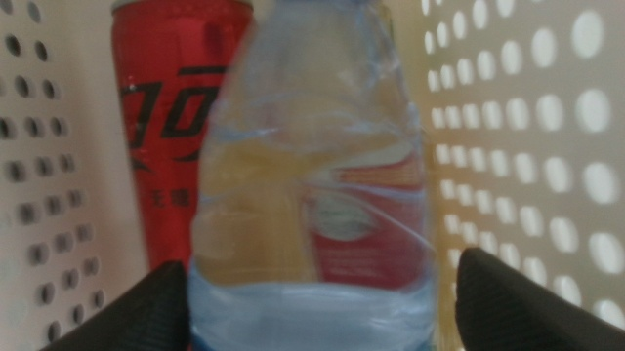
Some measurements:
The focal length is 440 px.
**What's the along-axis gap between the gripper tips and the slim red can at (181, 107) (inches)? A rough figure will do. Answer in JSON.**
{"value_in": 2}

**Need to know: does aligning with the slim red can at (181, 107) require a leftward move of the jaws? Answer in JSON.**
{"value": true}

